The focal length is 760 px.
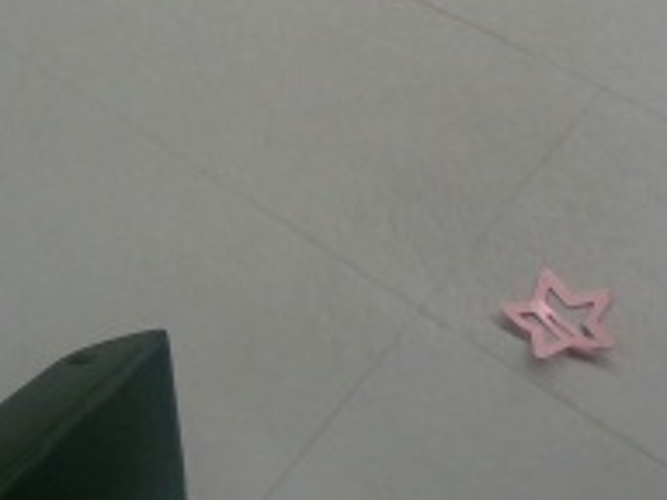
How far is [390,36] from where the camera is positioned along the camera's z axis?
9.97 inches

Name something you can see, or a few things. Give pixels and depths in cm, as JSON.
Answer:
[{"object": "star clip", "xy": [561, 317], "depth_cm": 19.0}]

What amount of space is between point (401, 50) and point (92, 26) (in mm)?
107

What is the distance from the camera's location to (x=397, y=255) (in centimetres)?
20.9

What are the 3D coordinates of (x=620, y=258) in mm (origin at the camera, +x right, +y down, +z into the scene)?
(78, 2, 196)

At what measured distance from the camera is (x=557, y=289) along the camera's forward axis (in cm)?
19.5

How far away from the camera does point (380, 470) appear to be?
0.179 metres

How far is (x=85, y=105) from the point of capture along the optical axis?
0.260 meters

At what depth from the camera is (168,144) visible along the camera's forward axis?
245 mm

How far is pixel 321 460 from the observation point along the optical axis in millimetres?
184

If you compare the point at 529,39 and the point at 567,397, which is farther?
the point at 529,39

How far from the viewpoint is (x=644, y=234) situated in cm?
19.9

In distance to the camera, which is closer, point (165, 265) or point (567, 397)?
point (567, 397)

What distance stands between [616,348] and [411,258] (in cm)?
6.0

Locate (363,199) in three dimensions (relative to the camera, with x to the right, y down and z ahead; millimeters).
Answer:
(9, -14, 221)

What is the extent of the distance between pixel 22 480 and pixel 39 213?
0.612 feet

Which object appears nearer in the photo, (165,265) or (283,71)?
(165,265)

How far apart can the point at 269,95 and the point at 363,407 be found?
11.0 centimetres
